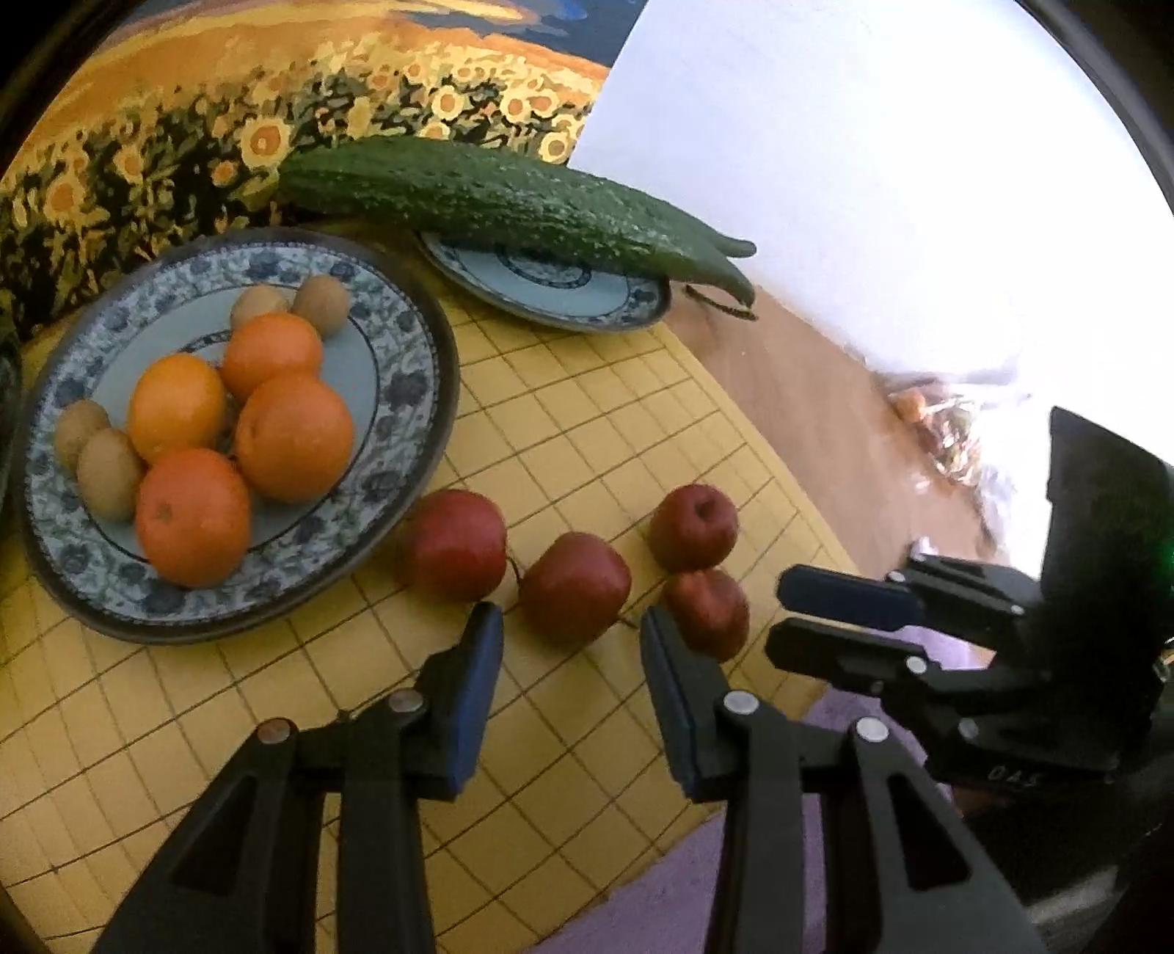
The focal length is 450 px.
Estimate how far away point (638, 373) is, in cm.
20.8
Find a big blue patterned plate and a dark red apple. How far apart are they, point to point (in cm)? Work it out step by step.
Big blue patterned plate: at (548, 293), depth ≈ 20.6 cm
Dark red apple: at (695, 521), depth ≈ 14.2 cm
Gap in the image plane ≈ 12.1 cm
Depth gap = 20.6 - 14.2 = 6.4 cm
Distance = sqrt(gap in the image plane^2 + depth gap^2) = sqrt(12.1^2 + 6.4^2) = 13.7 cm
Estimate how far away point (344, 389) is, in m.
0.137
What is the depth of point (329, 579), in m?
0.097
